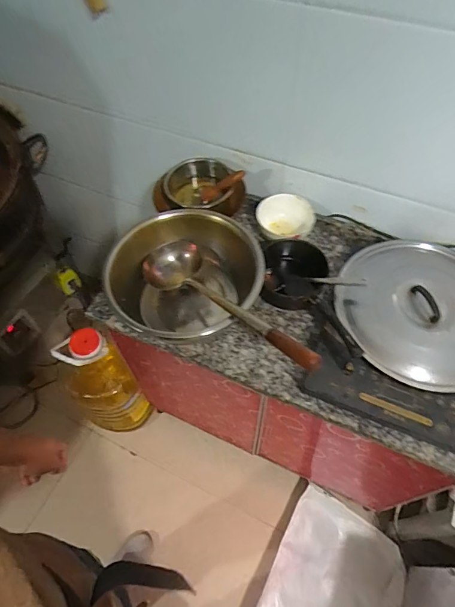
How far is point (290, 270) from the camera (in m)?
0.798
